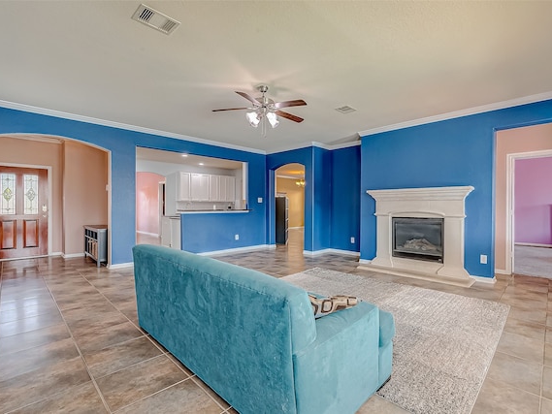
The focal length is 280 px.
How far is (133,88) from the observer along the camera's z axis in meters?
3.54

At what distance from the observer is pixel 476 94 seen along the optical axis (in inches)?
148

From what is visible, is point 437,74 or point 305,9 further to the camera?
point 437,74

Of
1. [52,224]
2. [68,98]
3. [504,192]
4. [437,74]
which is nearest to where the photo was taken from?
[437,74]

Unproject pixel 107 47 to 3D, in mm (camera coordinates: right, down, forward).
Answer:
(-1601, -1518, 2607)

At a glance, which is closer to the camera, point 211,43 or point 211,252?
point 211,43

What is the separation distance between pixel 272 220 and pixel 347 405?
257 inches

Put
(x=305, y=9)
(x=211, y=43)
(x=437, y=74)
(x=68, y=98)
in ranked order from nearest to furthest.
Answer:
1. (x=305, y=9)
2. (x=211, y=43)
3. (x=437, y=74)
4. (x=68, y=98)

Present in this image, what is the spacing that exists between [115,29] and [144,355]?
8.98 feet

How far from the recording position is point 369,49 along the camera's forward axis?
2.65 meters

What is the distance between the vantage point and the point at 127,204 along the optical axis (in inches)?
207

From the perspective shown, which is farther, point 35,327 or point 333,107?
point 333,107

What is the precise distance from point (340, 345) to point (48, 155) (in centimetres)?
777

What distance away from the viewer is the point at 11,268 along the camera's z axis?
202 inches

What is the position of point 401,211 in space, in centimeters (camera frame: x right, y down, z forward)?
(231, 9, 509)

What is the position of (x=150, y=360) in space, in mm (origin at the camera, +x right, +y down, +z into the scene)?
(-976, 1196, 2145)

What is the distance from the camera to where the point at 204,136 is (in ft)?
19.9

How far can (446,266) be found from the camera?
180 inches

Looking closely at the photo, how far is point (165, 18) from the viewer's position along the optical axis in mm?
2226

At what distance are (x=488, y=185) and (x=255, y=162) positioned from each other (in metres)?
5.21

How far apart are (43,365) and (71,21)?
8.92 ft

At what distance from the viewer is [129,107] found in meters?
4.21

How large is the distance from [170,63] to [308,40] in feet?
4.83
